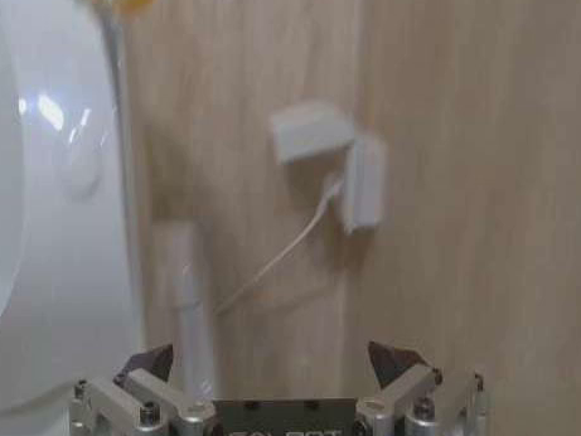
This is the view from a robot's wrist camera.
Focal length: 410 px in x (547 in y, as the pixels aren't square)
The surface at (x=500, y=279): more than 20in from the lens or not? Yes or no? no
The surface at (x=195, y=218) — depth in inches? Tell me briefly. It's 26.2in away.
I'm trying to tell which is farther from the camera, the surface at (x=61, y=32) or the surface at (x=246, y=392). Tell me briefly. The surface at (x=246, y=392), it's more distant.
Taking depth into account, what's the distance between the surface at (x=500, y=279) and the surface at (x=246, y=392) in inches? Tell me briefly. Best guess: 20.4in.
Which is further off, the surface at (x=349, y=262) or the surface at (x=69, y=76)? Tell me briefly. That's the surface at (x=349, y=262).
